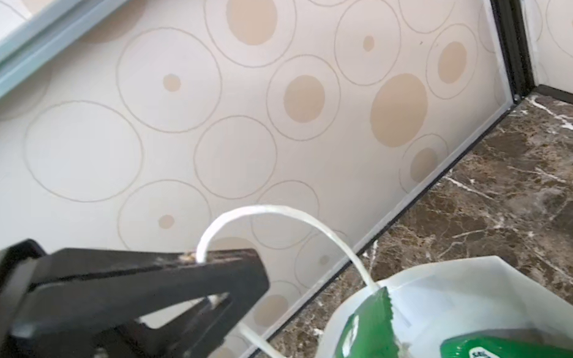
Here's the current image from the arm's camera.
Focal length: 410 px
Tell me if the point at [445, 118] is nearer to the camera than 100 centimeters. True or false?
True.
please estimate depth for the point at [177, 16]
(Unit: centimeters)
Around 46.5 centimeters.
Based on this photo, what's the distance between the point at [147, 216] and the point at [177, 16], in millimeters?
Around 218 millimeters.
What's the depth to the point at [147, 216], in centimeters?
Around 53.4 centimeters.
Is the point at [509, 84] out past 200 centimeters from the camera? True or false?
False.
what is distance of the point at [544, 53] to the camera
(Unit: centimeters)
Around 59.7 centimeters.
